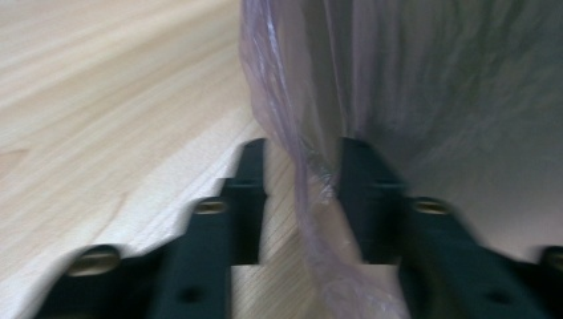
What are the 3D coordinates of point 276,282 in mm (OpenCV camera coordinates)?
(-2, 51, 119)

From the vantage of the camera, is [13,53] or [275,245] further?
[13,53]

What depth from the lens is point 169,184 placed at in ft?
0.47

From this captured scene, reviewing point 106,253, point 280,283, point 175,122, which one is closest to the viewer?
point 106,253

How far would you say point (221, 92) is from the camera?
185 millimetres

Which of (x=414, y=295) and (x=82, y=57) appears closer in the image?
(x=414, y=295)

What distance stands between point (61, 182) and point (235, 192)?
0.11 m

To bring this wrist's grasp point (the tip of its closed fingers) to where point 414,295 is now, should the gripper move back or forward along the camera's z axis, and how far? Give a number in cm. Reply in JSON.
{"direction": "back", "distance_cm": 4.7}

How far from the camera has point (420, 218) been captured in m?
0.07

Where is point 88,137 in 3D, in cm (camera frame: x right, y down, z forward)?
(-10.7, -1.2, 15.8)

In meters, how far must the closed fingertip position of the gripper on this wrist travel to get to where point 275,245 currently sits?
0.04

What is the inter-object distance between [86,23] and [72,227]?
0.581 ft

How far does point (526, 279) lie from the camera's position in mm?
59

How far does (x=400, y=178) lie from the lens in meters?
0.08

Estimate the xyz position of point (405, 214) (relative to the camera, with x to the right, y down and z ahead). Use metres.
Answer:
(0.032, 0.014, 0.073)

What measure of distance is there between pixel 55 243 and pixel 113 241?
0.080 feet

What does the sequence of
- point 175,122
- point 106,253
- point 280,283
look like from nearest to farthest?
point 106,253 < point 280,283 < point 175,122

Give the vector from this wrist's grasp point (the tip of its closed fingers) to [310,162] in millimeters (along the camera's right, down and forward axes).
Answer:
(5, -6, 30)

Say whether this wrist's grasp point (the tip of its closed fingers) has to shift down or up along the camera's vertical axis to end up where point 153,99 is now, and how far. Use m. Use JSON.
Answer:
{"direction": "up", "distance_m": 0.045}

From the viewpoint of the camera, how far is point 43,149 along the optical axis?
15.2cm

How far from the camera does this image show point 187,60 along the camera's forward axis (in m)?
0.20

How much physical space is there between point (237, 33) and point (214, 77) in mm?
55

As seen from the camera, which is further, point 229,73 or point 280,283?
point 229,73

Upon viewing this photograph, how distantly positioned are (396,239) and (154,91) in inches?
6.53

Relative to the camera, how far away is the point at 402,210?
7.6 centimetres

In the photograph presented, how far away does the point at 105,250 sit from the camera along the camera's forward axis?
0.06m
